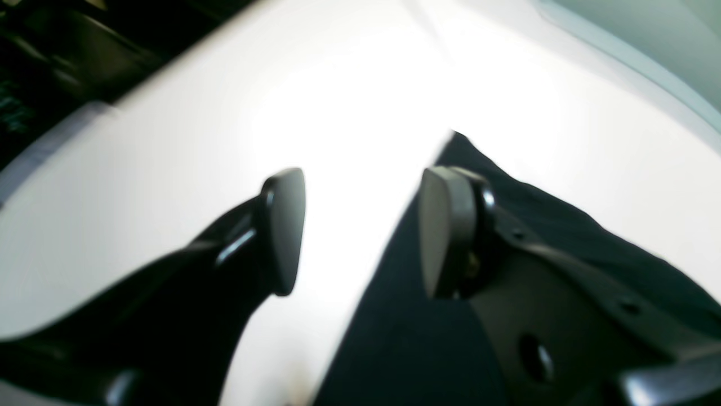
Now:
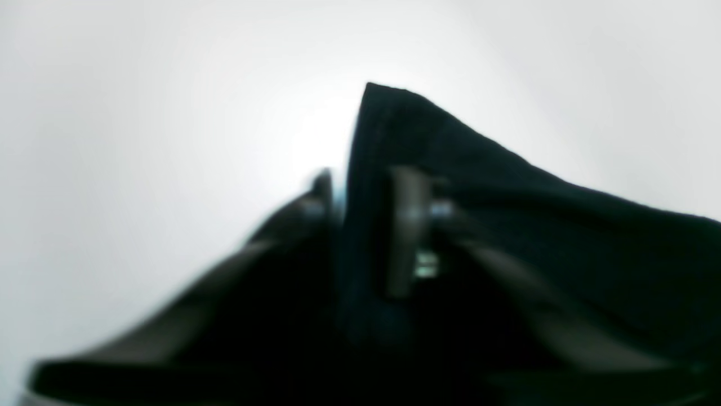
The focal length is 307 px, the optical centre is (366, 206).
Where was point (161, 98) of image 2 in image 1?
[361, 120]
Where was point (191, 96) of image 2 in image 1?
[371, 122]
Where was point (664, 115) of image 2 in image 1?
[557, 169]
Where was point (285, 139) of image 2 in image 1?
[405, 143]
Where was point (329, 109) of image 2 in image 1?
[422, 137]
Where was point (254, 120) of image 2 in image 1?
[394, 135]
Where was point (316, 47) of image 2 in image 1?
[419, 116]
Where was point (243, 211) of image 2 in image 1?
[387, 163]
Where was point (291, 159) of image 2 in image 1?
[407, 150]
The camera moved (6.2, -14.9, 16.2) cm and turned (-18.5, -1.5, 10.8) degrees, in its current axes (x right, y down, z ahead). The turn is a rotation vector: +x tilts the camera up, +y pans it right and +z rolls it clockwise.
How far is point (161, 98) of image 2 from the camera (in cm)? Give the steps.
Match in image 1: (361, 120)
Lens distortion: small
Without the rotation = (361, 120) rotated by (18.5, 1.5, -10.8) degrees = (340, 1)
Disparity in x = 340 − 161 = 179 px
Pixels from centre = 340 − 366 = -26 px
Depth = (focal length × move right − pixels from centre × move ahead) / disparity = (307 × 6.2 − (-26) × 16.2) / 179 = (1903.4 − (-421.2)) / 179 = 2324.6 / 179 = 13.0 cm
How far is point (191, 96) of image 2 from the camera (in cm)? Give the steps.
Match in image 1: (371, 122)
Lens distortion: small
Without the rotation = (371, 122) rotated by (18.5, 1.5, -10.8) degrees = (352, 1)
Disparity in x = 352 − 191 = 161 px
Pixels from centre = 352 − 366 = -14 px
Depth = (focal length × move right − pixels from centre × move ahead) / disparity = (307 × 6.2 − (-14) × 16.2) / 161 = (1903.4 − (-226.8)) / 161 = 2130.2 / 161 = 13.2 cm
